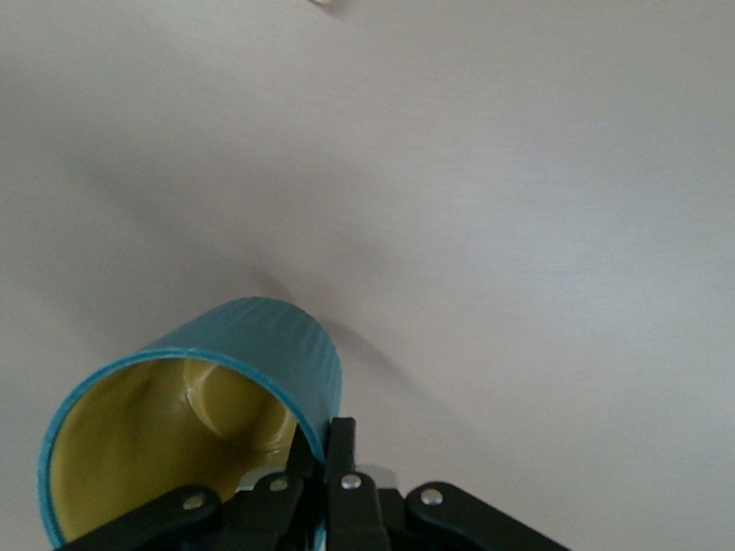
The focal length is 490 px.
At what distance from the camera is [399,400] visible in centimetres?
26.5

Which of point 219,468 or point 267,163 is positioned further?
point 267,163

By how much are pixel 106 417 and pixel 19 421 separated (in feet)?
0.540

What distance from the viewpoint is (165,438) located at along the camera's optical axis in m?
0.187

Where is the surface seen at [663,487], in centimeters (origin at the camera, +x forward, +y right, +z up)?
(26.8, 16.1, -11.5)

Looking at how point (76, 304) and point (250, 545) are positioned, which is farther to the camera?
point (76, 304)

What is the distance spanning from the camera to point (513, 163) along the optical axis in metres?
0.244

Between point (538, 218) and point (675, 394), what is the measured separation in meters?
0.119

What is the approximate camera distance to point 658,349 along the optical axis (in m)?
0.256

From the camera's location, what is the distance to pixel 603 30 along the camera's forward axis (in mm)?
233

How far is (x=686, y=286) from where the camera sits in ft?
0.824

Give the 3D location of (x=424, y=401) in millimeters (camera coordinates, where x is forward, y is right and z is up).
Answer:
(264, 30, -68)

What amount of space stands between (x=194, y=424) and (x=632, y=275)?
22.2cm

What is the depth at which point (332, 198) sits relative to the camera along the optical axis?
0.818 ft

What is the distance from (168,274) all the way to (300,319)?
98 mm

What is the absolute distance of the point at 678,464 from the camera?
26.6 centimetres

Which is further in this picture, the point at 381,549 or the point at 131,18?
the point at 131,18
